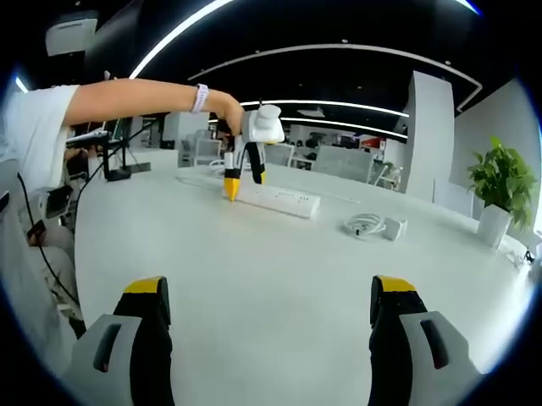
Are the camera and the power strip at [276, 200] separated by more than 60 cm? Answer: nope
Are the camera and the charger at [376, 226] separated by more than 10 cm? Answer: yep
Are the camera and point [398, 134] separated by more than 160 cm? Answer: yep
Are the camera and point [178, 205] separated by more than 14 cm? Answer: yep
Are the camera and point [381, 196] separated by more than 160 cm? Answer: nope
